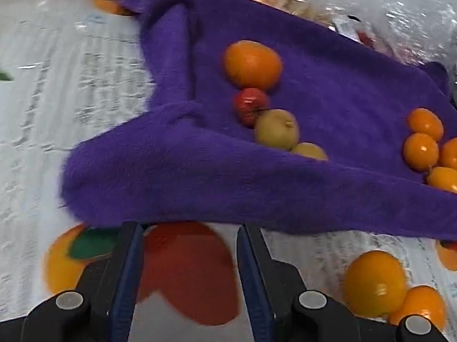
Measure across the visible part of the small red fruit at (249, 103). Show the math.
Actual size ≈ 2.2 cm
Endpoints: (238, 117), (261, 90)
Size in the image = √((261 − 238)² + (117 − 90)²) = 35 px
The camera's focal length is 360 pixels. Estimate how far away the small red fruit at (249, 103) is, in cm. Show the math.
Depth = focal length × actual size ÷ size in the image = 360 × 2.2 ÷ 35 = 22.6 cm
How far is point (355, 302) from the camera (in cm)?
14.3
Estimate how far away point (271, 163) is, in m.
0.160
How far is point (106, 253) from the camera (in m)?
0.134
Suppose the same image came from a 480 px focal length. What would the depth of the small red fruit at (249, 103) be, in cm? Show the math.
Depth = focal length × actual size ÷ size in the image = 480 × 2.2 ÷ 35 = 30.2 cm
